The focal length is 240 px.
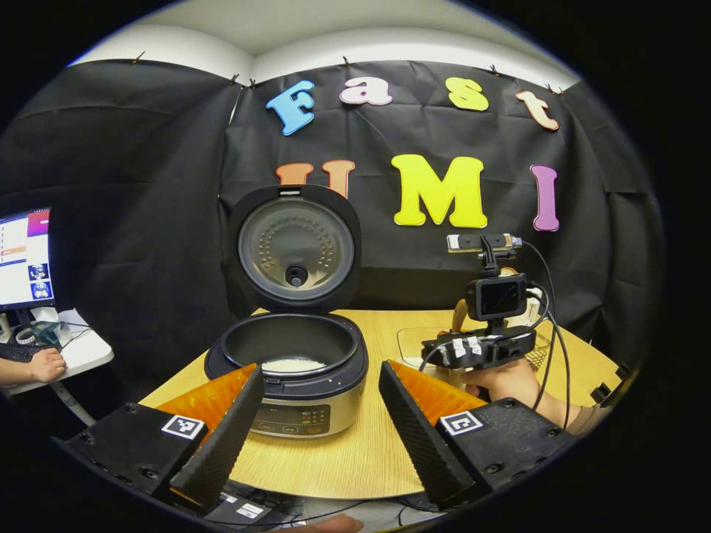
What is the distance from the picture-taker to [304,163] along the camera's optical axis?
2.688ft

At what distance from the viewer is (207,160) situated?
0.764 meters

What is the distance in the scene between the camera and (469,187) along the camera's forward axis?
69.2cm

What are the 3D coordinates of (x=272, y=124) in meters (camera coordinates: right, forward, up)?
(-0.343, 0.826, 0.730)

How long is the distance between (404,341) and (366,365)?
376mm

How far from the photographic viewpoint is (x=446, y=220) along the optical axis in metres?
0.738

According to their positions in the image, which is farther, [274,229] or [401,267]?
[401,267]

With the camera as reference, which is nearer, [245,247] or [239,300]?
[245,247]

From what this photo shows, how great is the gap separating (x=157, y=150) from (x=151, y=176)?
0.419ft

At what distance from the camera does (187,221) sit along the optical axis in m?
0.740

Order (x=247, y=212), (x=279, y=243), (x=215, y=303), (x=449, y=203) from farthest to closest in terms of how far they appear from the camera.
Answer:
(x=215, y=303), (x=449, y=203), (x=279, y=243), (x=247, y=212)

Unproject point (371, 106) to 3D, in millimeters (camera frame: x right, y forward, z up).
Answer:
(90, 719, 706)

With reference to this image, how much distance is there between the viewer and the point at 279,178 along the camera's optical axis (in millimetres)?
843

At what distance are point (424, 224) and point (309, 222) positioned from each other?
1.714 ft

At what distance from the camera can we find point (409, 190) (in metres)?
0.749

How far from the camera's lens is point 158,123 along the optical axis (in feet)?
1.613

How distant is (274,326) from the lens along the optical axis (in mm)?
352

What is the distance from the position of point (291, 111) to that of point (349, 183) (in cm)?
50.0

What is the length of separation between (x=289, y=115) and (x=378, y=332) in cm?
102.8

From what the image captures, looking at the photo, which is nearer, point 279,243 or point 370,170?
point 279,243

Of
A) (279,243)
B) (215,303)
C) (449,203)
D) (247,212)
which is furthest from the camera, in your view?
(215,303)

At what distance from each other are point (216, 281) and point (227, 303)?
4.83 inches

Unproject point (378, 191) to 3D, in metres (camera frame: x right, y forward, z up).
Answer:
(0.086, 0.775, 0.294)
